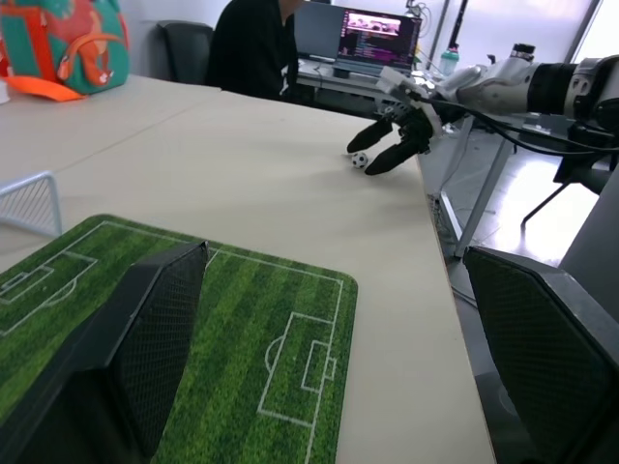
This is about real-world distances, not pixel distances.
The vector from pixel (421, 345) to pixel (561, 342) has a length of 198 millimetres.
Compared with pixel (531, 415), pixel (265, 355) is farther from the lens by 150 millimetres.
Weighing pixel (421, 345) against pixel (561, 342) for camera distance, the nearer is pixel (561, 342).
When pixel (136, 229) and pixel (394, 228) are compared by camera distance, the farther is pixel (394, 228).
